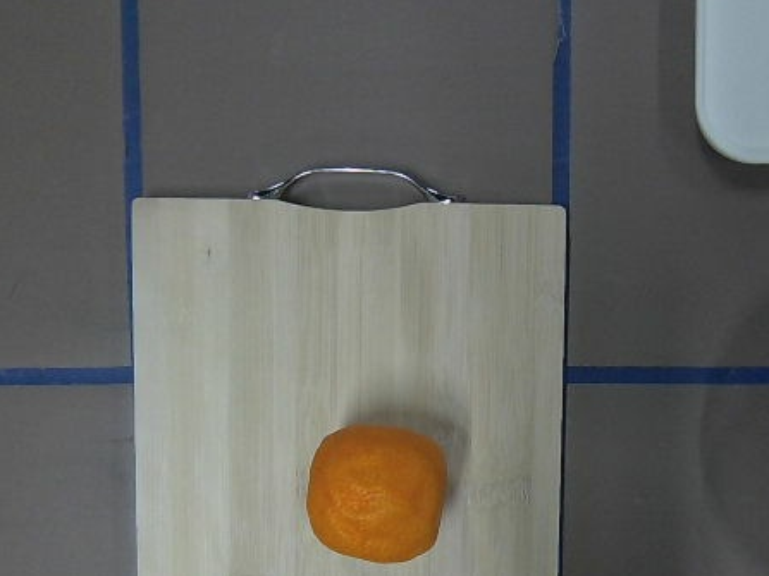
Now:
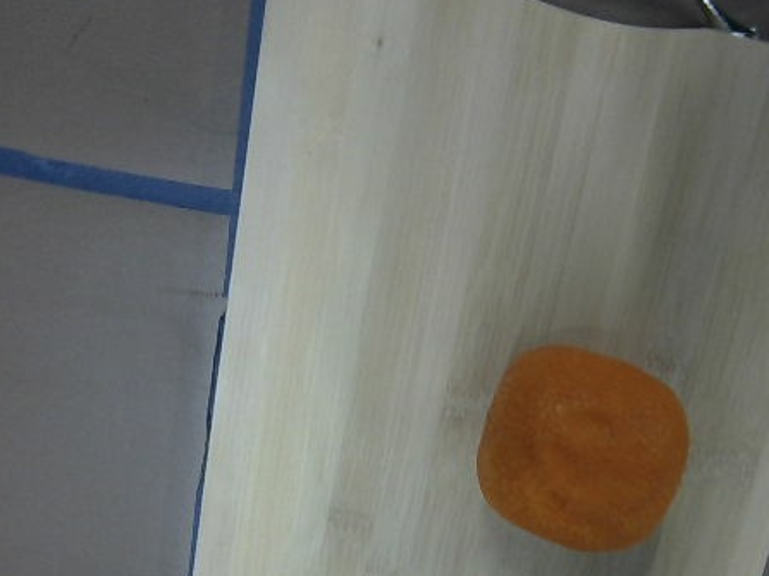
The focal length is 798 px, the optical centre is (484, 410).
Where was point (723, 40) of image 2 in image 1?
[433, 207]
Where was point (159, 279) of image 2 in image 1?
[89, 434]
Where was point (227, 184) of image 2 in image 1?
[128, 362]
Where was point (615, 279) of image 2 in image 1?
[396, 375]
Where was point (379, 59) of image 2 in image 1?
[209, 263]
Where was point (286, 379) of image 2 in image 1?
[183, 486]
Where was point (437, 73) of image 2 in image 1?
[249, 264]
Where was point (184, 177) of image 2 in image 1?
[97, 362]
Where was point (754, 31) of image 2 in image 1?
[453, 198]
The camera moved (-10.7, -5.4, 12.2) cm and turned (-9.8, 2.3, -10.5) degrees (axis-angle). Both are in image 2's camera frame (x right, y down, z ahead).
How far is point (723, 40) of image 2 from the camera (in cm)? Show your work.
In image 1: (433, 207)
Lens distortion: small
Without the rotation = (433, 207) rotated by (9.8, -2.3, 10.5) degrees = (450, 44)
Shift in x = 450 − 723 = -273 px
Pixels from centre = 450 − 484 = -34 px
Depth = (focal length × move right − pixels from centre × move ahead) ÷ shift = (798 × (-10.7) − (-34) × 12.2) ÷ (-273) = (-8538.6 − (-414.8)) ÷ (-273) = -8123.8 ÷ (-273) = 29.8 cm
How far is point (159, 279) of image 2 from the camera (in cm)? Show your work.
In image 1: (89, 434)
Lens distortion: small
Without the rotation = (89, 434) rotated by (9.8, -2.3, 10.5) degrees = (56, 218)
Shift in x = 56 − 159 = -103 px
Pixels from centre = 56 − 484 = -428 px
Depth = (focal length × move right − pixels from centre × move ahead) ÷ shift = (798 × (-10.7) − (-428) × 12.2) ÷ (-103) = (-8538.6 − (-5221.6)) ÷ (-103) = -3317 ÷ (-103) = 32.2 cm
